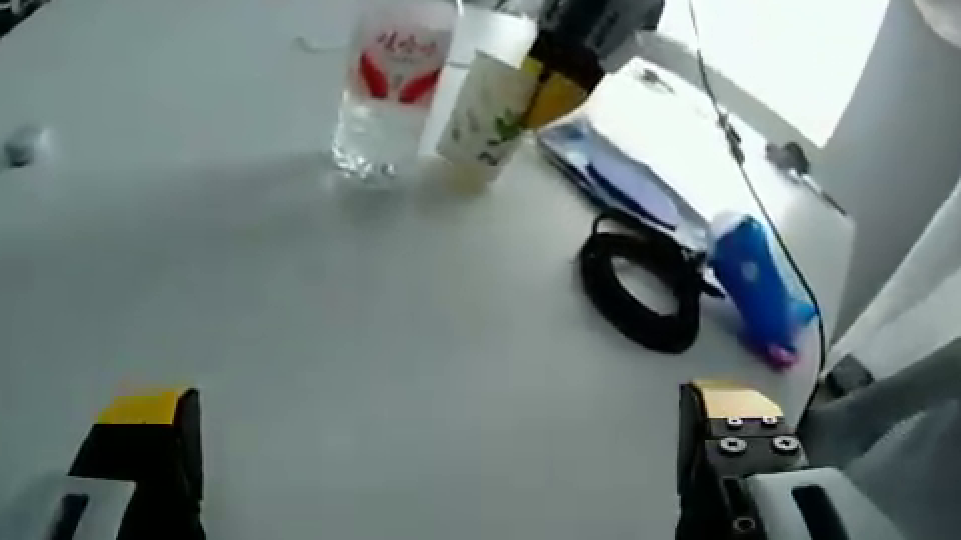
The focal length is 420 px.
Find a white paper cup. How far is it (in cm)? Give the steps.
Position in the image: (480, 139)
Endpoints: (464, 178), (510, 67)
Size in the image = sqrt((510 - 464)^2 + (178 - 67)^2) = 120 px
Actual size: about 8.5 cm
Depth = focal length * actual size / size in the image = 420 * 8.5 / 120 = 29.8 cm
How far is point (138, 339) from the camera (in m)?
0.14
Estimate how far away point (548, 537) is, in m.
0.13
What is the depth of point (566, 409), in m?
0.18
